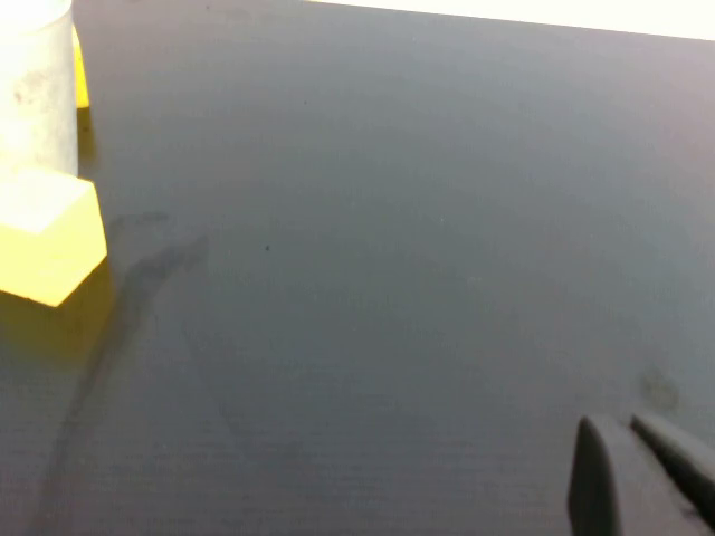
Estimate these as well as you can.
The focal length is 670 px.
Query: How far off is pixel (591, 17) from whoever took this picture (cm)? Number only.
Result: 58.2
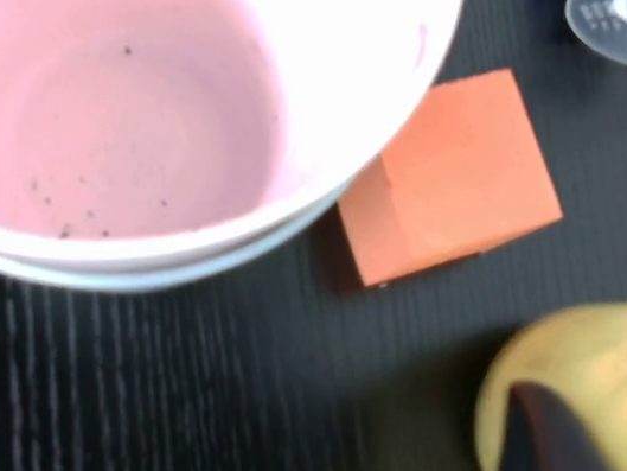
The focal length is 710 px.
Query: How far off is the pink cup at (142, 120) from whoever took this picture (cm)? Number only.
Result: 15.3
